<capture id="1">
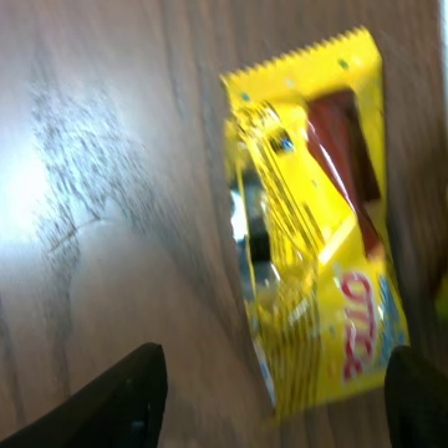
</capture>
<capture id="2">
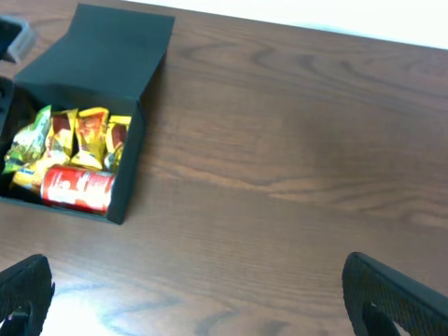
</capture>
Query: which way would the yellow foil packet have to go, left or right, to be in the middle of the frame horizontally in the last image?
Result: right
